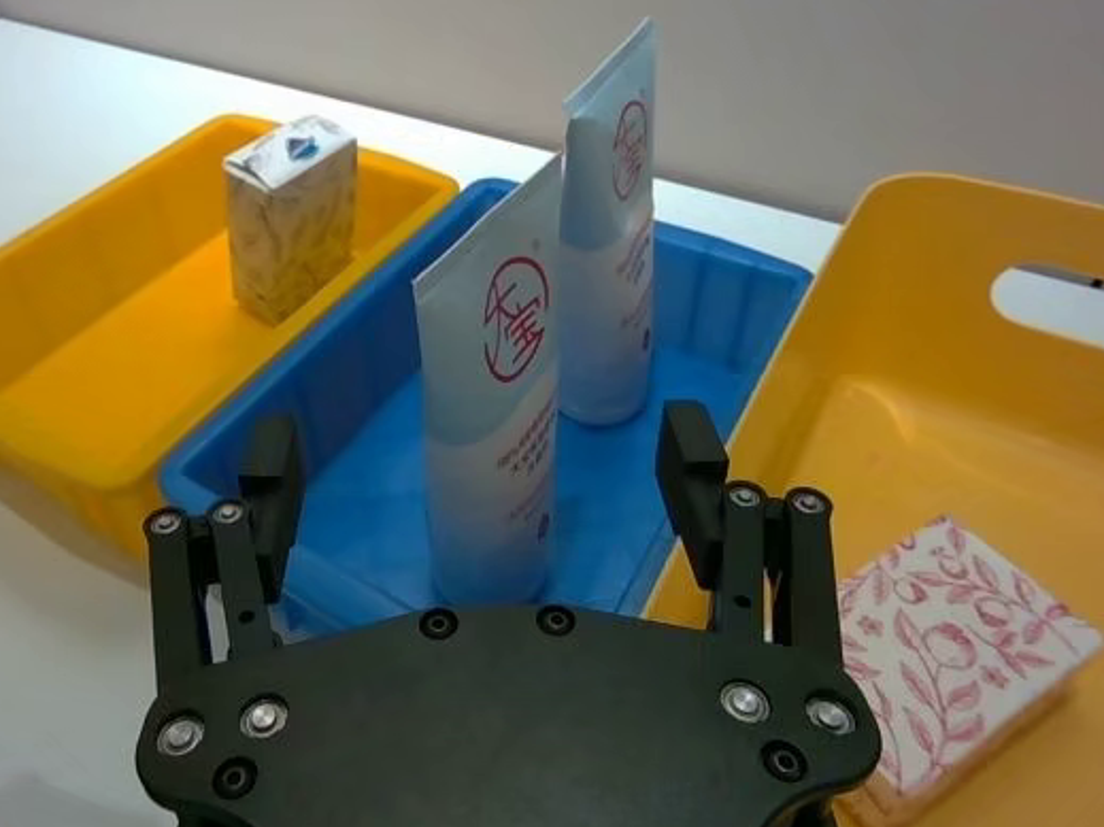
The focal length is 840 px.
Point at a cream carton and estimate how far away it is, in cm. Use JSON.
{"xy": [288, 213], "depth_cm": 40.2}
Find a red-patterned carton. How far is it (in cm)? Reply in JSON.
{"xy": [954, 647], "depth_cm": 27.6}
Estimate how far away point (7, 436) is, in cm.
32.3
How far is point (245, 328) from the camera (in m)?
0.458
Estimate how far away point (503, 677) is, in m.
0.108
